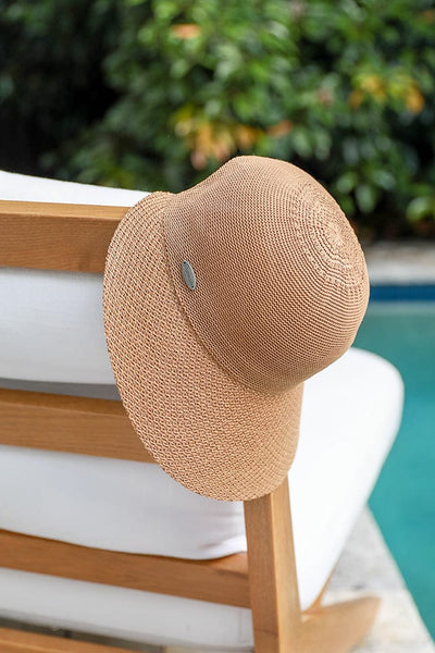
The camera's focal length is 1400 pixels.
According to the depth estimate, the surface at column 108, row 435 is one hundred twenty-two centimetres from the camera.
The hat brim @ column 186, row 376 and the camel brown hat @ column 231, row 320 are six centimetres apart.
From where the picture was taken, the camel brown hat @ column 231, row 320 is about one hundred ten centimetres away.
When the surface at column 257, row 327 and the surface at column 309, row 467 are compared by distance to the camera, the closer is the surface at column 257, row 327.
